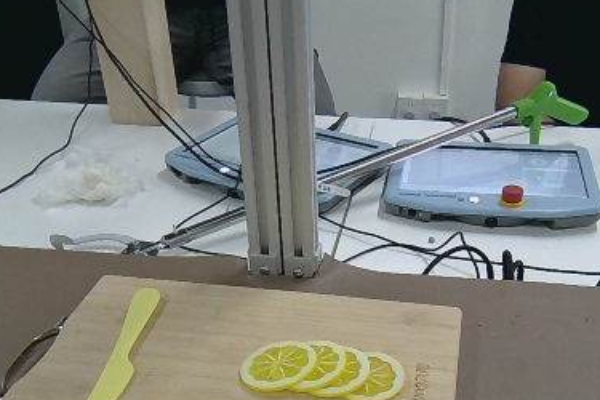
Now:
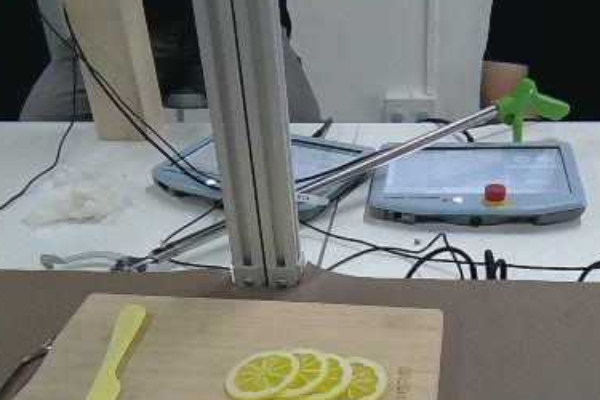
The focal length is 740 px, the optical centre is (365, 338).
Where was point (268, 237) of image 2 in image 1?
[286, 227]
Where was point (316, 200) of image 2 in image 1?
[336, 191]
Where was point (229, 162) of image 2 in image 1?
[252, 150]
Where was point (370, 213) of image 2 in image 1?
[384, 209]
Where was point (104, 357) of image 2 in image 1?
[117, 340]
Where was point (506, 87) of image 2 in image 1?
[523, 89]
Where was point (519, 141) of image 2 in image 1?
[536, 144]
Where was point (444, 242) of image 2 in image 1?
[460, 240]
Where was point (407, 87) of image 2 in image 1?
[419, 86]
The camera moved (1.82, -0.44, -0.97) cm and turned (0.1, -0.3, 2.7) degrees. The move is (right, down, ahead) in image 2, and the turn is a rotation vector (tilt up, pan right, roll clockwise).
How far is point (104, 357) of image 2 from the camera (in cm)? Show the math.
In image 1: (117, 340)
Lens distortion: small
Corrected for the turn = (117, 340) rotated by (-0.1, 0.3, -2.7) degrees = (122, 353)
Shift in x = 122 - 104 = 18 px
Pixels from centre = 122 - 365 = -243 px
Depth = (focal length * move right - pixels from centre * move ahead) / shift = (740 * 1.82 - (-243) * (-0.97)) / 18 = (1346.8 - 235.71) / 18 = 1111.09 / 18 = 61.7 cm
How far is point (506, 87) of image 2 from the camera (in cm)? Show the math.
In image 1: (523, 89)
Lens distortion: small
Corrected for the turn = (523, 89) rotated by (-0.1, 0.3, -2.7) degrees = (515, 83)
Shift in x = 515 - 506 = 9 px, too small to triangulate
Depth by eye ≈ 150.7 cm
